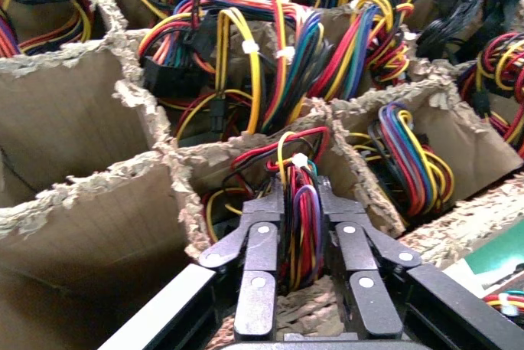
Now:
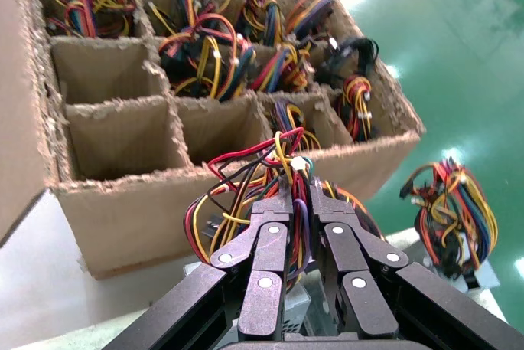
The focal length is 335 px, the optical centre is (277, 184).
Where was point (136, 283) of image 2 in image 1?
out of view
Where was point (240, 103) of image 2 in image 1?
[304, 129]
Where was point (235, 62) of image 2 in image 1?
[287, 53]
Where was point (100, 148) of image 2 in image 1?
[69, 256]
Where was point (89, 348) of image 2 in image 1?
out of view
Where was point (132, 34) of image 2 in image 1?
[97, 32]
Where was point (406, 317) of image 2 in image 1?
on the gripper
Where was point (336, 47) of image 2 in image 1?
out of view
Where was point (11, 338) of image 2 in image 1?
out of view
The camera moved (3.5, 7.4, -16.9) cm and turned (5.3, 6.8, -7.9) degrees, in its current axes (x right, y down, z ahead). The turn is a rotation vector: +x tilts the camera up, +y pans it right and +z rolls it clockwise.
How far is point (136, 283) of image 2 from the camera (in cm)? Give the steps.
Match in image 1: out of view, so can't triangulate
Depth by eye ≈ 47.8 cm
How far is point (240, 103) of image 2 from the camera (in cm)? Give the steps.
Match in image 1: (304, 129)
Lens distortion: small
Corrected for the turn = (304, 129) rotated by (-5.3, -6.8, 7.9) degrees = (269, 162)
Disparity in y = 162 - 103 = 59 px
Pixels from centre = 162 - 184 = -22 px
Depth = (focal length · move down - pixels from centre · move ahead) / disparity = (335 · 7.4 - (-22) · (-16.9)) / 59 = (2479 - 371.8) / 59 = 2107.2 / 59 = 35.7 cm
